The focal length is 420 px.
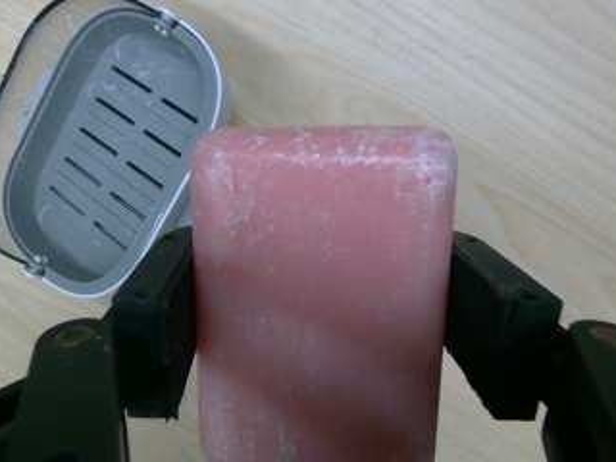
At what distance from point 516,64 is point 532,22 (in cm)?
2.1

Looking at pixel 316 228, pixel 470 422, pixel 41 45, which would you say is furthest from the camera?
pixel 470 422

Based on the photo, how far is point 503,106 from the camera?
0.719ft

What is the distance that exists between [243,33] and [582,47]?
16.9 cm

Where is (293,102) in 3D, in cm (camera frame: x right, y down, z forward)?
(-0.8, -6.7, 21.7)

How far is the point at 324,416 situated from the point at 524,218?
0.612 ft

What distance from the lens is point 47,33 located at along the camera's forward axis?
6.30 inches

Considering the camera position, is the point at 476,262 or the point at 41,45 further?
the point at 41,45

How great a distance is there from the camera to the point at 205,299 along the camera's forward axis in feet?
0.277

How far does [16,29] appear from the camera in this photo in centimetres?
21.0

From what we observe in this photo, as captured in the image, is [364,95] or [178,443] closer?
[364,95]

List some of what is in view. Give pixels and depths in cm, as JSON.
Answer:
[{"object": "open soap case", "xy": [99, 153], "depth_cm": 19.1}, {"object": "pink soap bar", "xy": [322, 289], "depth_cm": 8.0}]

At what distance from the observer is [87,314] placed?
23.4 cm

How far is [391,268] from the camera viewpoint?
0.079 meters

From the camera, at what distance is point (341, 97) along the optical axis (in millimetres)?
217

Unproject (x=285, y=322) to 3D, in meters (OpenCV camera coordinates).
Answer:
(-0.004, 0.018, 0.082)

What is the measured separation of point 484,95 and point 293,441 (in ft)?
0.646

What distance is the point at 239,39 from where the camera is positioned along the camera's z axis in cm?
21.2
